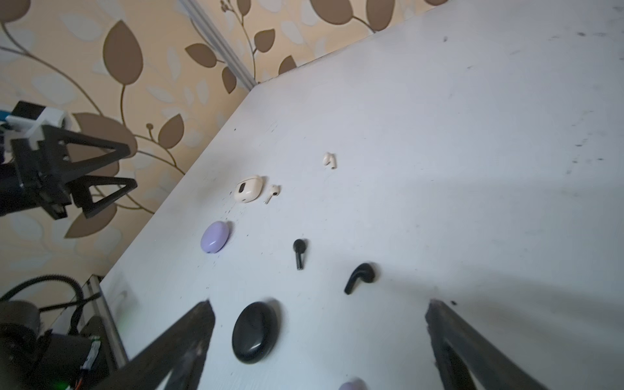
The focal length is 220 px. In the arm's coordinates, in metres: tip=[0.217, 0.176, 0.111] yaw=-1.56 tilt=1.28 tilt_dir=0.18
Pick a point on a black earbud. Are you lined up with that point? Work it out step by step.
Black earbud: pixel (365, 272)
Going straight down, the gripper lands at: (387, 355)
Gap right in the picture ≈ -0.004 m
Gap up in the picture ≈ 0.056 m
Picture right, in the arm's axes = (cos(yaw), sin(yaw)) = (cos(-1.56), sin(-1.56)) = (0.011, -1.000)
Picture up, in the arm's axes = (-sin(yaw), cos(yaw)) = (1.000, 0.011)
Move = gap right × picture right + gap up × picture up = -0.004 × (0.011, -1.000) + 0.056 × (1.000, 0.011) = (0.056, 0.005) m
Target = tip + move = (0.217, 0.176) + (0.056, 0.005) = (0.273, 0.181) m
Distance to move = √(0.056² + 0.005²) = 0.056 m
Lined up (within 0.02 m)? 0.056 ≥ 0.02, so no
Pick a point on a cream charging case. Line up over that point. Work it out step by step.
Cream charging case: pixel (248, 190)
Going straight down, the gripper lands at: (387, 355)
Gap right in the picture ≈ -0.178 m
Gap up in the picture ≈ 0.223 m
Picture right, in the arm's axes = (cos(yaw), sin(yaw)) = (cos(-1.56), sin(-1.56)) = (0.011, -1.000)
Picture up, in the arm's axes = (-sin(yaw), cos(yaw)) = (1.000, 0.011)
Move = gap right × picture right + gap up × picture up = -0.178 × (0.011, -1.000) + 0.223 × (1.000, 0.011) = (0.221, 0.180) m
Target = tip + move = (0.217, 0.176) + (0.221, 0.180) = (0.438, 0.356) m
Distance to move = √(0.221² + 0.180²) = 0.285 m
Lined up before the move (within 0.02 m)? 0.285 ≥ 0.02, so no
